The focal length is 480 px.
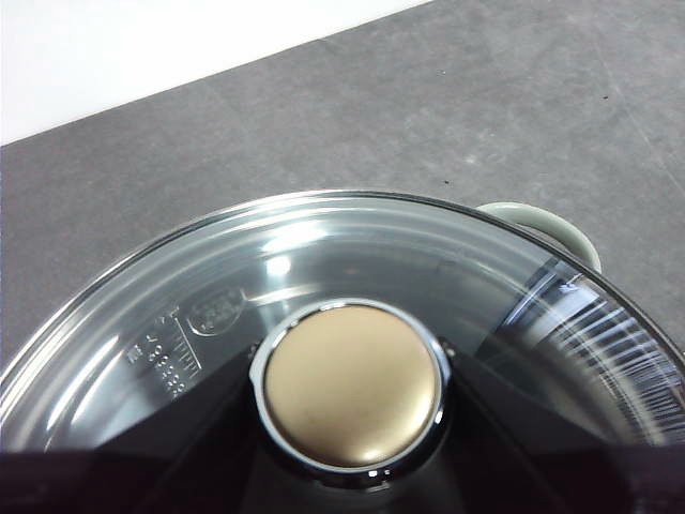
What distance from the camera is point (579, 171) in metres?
0.438

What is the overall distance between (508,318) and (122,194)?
0.368m

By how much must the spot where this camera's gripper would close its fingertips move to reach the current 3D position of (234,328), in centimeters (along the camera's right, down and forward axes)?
(-4.2, -0.1, 4.4)

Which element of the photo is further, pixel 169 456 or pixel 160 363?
pixel 160 363

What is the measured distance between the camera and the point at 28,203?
42.2 cm

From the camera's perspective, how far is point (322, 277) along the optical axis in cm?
18.5

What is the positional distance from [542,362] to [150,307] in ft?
0.449

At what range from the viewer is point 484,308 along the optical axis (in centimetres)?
17.6

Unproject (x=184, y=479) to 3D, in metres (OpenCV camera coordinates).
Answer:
(-0.029, 0.038, 0.085)

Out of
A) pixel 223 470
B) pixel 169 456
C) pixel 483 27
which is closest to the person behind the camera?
pixel 169 456

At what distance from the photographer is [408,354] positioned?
10.2 cm

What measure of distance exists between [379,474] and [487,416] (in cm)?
2.4

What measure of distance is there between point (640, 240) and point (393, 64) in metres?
0.323

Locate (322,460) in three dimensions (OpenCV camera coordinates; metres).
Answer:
(-0.005, 0.038, 0.091)

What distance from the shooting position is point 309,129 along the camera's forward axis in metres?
0.484

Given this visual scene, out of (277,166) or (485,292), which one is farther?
(277,166)

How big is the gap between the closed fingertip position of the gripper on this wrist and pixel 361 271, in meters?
0.057

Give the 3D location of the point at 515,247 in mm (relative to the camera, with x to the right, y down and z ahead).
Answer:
(60, -4, 177)

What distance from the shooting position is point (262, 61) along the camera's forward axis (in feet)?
1.852

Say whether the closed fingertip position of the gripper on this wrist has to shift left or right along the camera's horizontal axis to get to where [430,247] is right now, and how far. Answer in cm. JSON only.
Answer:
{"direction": "right", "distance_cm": 3.0}

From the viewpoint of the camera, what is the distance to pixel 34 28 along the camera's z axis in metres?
0.429

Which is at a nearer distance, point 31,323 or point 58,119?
point 31,323

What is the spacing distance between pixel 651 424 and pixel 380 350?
0.345 feet

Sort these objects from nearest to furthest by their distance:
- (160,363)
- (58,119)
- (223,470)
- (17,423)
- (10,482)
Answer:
(10,482), (223,470), (17,423), (160,363), (58,119)

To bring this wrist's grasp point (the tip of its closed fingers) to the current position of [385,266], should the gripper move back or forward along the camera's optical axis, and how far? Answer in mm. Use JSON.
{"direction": "forward", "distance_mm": 52}

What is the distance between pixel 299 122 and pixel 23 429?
39.5 cm

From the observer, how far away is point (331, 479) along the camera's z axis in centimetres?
9.0
